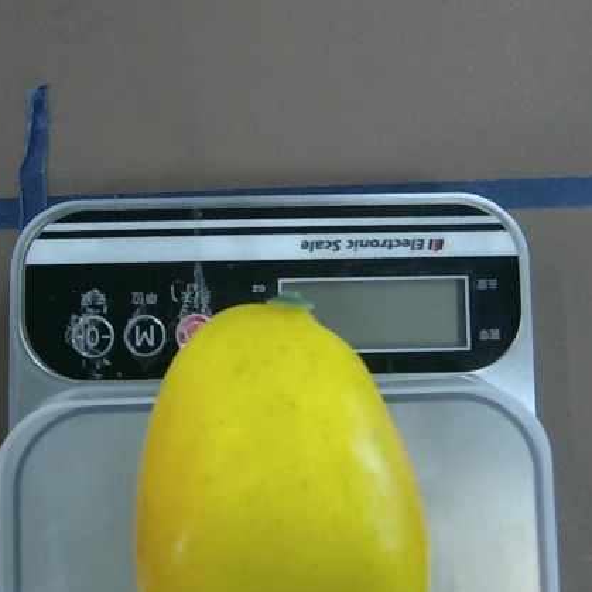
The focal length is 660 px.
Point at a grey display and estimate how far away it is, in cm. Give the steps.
Location: (370, 312)
Opposite edges: (373, 278), (375, 353)
Size in pixels = sqrt((375 - 373)^2 + (353 - 278)^2) = 75 px
Real size ≈ 2.1 cm
Distance = focal length * real size / size in pixels = 660 * 2.1 / 75 = 18.5 cm
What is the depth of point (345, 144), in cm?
20.8
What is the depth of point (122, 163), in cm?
20.7
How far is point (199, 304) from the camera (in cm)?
18.2
